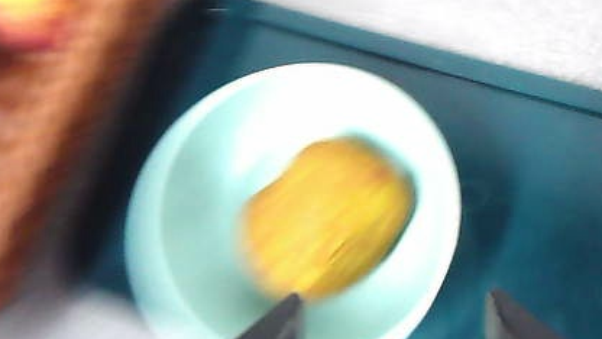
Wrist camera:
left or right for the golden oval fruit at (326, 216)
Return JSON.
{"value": "left"}

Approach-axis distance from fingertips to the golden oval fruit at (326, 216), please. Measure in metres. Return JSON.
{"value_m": 0.121}

